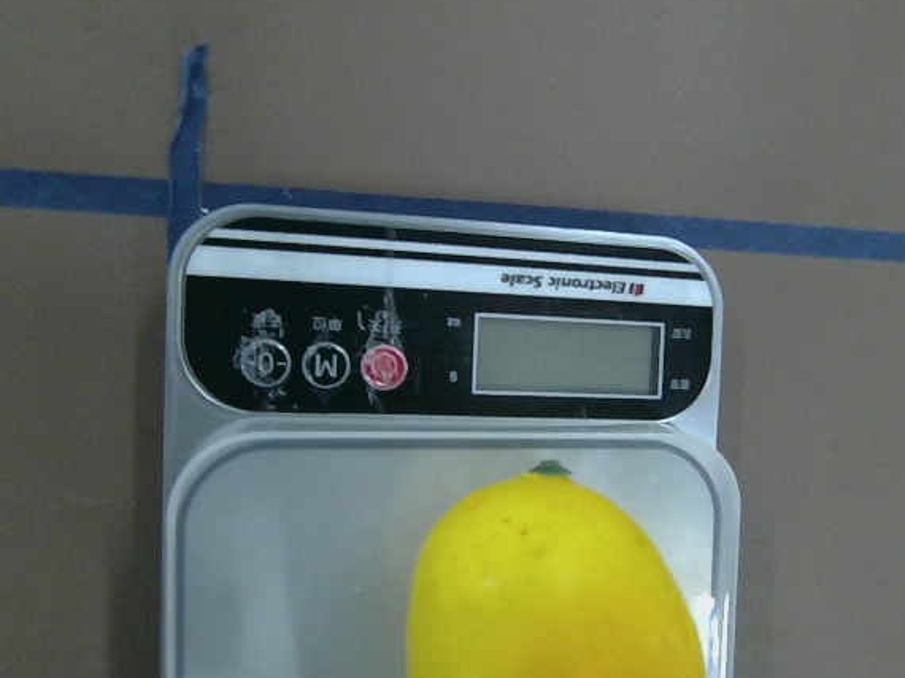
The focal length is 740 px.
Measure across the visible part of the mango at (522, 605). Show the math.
Physical size ≈ 6.4 cm
Opposite edges: (410, 605), (686, 605)
Size in the image = 686 − 410 = 276 px
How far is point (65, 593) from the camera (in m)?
0.196
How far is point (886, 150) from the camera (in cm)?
24.5
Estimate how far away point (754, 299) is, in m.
0.237
